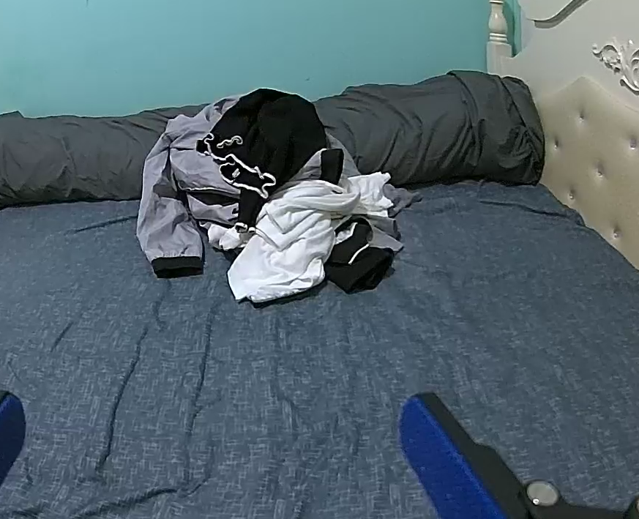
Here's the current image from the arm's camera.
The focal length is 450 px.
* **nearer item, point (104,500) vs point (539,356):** point (104,500)
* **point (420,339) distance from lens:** 66 cm
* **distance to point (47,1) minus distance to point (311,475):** 55 cm
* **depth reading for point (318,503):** 42 cm
